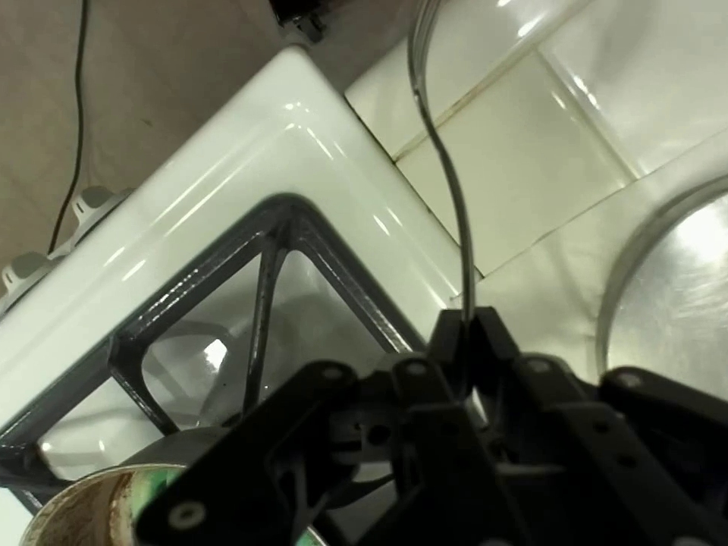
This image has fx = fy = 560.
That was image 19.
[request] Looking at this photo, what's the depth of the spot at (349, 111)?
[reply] 270 mm.
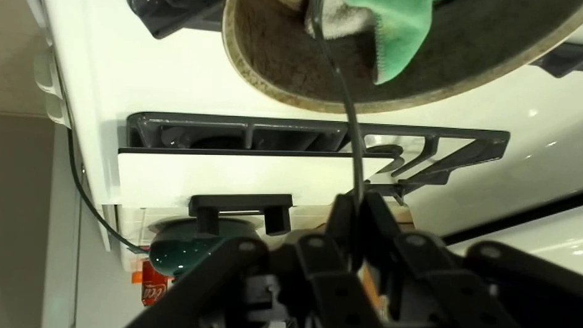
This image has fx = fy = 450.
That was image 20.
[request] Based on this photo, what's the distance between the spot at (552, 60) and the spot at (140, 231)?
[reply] 727 mm.
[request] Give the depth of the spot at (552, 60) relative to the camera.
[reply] 392 mm.
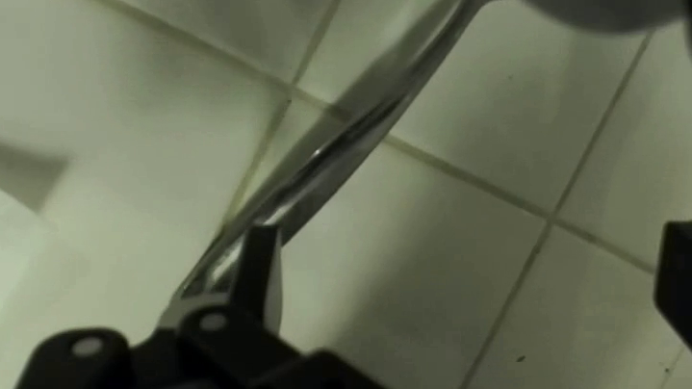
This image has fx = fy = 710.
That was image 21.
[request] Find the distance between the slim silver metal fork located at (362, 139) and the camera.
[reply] 203 mm.
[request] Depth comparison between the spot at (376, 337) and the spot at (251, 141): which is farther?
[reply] The spot at (376, 337).
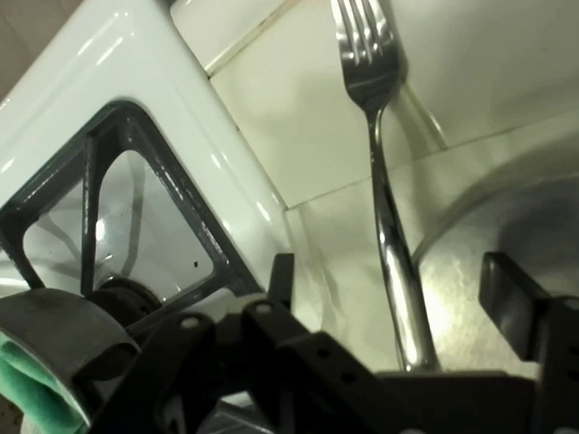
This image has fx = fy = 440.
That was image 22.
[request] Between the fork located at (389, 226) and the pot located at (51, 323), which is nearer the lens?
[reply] The fork.
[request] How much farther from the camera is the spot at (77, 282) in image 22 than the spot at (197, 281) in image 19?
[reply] 50 mm.
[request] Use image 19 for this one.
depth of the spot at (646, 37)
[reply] 242 mm.
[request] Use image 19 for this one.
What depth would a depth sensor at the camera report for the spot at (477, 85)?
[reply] 258 mm.
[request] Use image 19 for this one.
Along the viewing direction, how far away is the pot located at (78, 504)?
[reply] 277 mm.
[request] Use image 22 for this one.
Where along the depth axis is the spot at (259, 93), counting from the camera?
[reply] 219 mm.
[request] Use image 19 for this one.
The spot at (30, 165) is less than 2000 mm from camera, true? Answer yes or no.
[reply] Yes.
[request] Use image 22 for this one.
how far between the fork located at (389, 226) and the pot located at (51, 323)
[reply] 186 mm.
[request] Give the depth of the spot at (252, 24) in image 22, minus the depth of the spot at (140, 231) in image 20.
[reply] -652 mm.
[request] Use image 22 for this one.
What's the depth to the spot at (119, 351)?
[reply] 251 mm.
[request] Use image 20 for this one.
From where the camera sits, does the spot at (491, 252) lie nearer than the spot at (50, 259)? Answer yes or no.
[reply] Yes.
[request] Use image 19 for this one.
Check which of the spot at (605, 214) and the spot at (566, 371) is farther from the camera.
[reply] The spot at (605, 214).
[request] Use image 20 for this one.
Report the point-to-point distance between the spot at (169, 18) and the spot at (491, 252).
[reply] 231 mm.
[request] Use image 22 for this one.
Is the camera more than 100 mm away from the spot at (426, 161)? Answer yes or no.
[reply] Yes.
